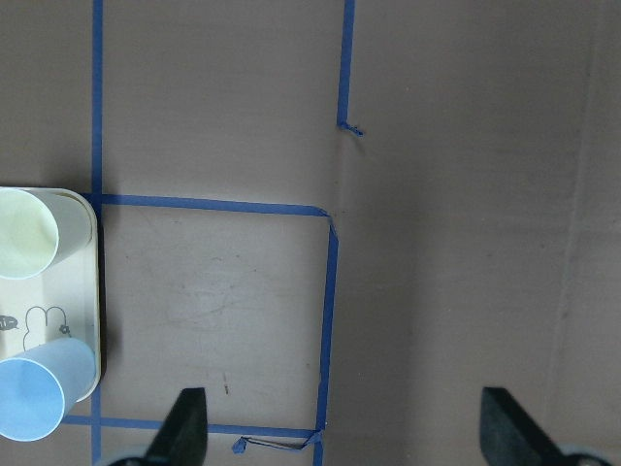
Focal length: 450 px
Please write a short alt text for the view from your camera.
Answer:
Two pastel cups lying on a white tray beside a taped-off grey-brown surface.
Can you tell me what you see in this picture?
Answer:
A pale green cup and a light blue cup lie on their sides on a white tray at the left, on a grey-brown surface marked with lines of blue tape, with my gripper's dark fingers at the bottom edge.
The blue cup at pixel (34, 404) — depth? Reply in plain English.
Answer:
The scene depth at the blue cup at pixel (34, 404) is 43.0 centimeters.
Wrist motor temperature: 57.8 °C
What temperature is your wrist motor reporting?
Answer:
My wrist motor is reporting 57.8 °C.
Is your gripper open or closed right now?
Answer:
Open
